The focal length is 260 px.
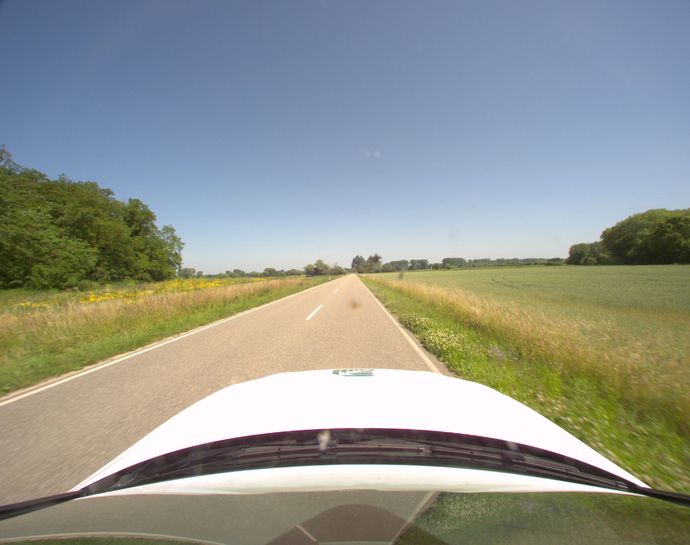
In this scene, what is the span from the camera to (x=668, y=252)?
76.6 metres

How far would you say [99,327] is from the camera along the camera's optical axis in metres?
8.29

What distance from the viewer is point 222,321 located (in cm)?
856

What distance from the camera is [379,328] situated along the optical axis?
7018 millimetres

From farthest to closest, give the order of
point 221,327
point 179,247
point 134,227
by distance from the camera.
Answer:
point 179,247 → point 134,227 → point 221,327

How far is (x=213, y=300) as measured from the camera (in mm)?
13326

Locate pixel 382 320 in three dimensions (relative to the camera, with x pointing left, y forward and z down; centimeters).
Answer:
(-101, 814, 154)

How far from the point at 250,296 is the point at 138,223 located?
6000 centimetres

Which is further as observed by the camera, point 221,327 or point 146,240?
point 146,240

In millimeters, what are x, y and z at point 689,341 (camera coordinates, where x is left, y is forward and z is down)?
(-8602, 6544, 1751)

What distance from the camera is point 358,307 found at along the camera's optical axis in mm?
11328

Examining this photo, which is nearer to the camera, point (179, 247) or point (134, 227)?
point (134, 227)

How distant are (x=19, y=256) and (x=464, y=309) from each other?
5228 cm

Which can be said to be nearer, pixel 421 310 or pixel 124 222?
pixel 421 310

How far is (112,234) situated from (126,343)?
51.7 metres

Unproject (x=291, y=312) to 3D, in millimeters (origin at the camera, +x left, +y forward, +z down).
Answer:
(2362, 10358, 1642)

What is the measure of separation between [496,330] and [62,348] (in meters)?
11.0

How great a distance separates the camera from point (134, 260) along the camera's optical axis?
185ft

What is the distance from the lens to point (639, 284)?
847 inches

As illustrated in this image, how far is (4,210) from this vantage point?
3377 cm

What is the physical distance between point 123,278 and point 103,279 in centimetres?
1455

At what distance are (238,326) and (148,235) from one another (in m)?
66.9

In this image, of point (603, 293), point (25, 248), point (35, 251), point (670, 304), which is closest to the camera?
point (670, 304)
